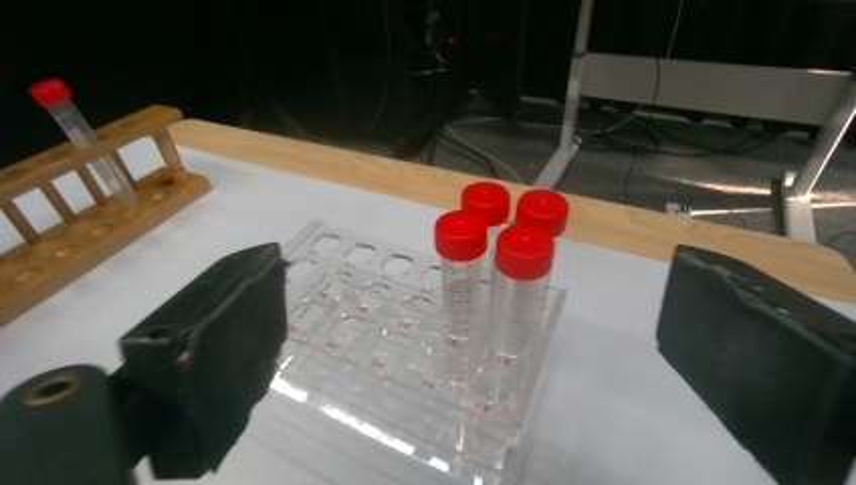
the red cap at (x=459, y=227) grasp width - 1.9cm.
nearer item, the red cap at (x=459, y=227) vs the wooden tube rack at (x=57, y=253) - The red cap.
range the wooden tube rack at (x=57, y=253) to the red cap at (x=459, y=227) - 36.6cm.
